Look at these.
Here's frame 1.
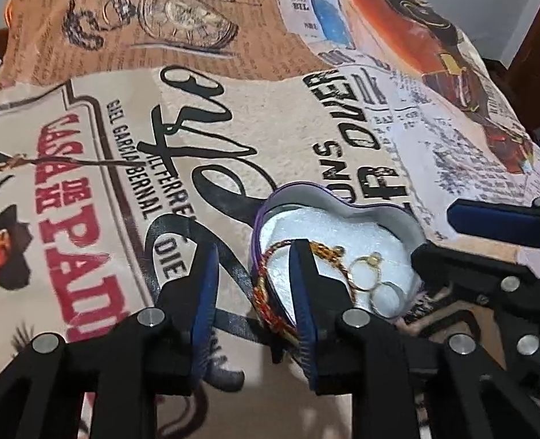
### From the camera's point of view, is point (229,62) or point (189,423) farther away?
point (229,62)

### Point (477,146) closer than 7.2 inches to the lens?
Nope

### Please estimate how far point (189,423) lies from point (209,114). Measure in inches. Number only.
9.0

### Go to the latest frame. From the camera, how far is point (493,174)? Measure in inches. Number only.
11.5

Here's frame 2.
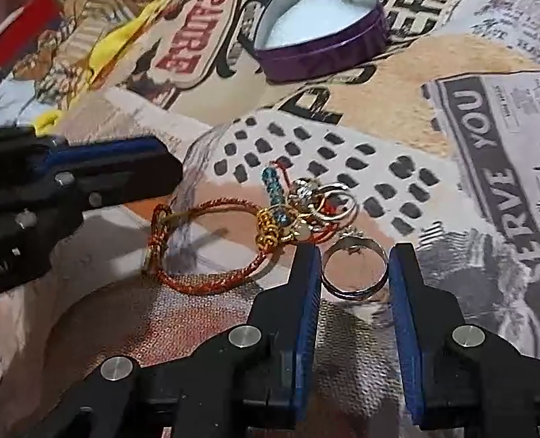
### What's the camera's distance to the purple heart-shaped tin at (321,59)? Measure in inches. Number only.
11.1

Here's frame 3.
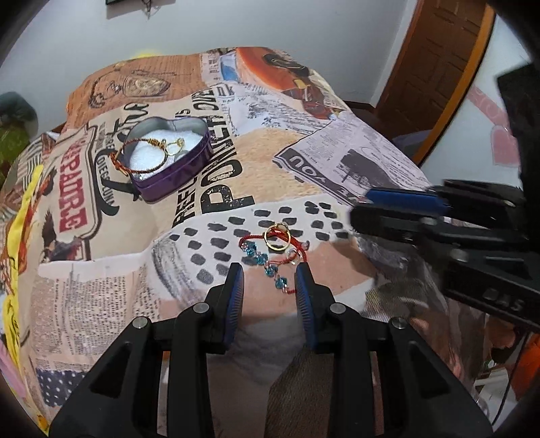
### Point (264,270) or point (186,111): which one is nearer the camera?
point (264,270)

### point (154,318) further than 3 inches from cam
Yep

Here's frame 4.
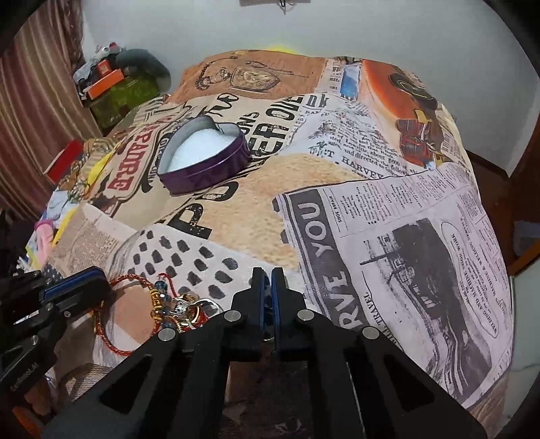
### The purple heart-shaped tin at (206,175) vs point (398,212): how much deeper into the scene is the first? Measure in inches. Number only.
1.6

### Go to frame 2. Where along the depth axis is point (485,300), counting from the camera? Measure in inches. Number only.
5.6

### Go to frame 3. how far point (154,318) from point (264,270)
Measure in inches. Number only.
3.1

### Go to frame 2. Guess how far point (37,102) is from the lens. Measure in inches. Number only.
29.8

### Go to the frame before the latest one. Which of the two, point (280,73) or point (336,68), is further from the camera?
point (336,68)

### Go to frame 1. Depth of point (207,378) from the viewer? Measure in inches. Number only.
6.9

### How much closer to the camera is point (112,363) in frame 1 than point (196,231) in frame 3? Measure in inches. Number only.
3.0

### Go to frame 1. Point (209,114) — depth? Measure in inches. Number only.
11.0

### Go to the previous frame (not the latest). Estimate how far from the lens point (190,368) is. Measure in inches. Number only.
1.9

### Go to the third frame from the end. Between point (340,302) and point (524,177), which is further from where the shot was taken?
point (524,177)

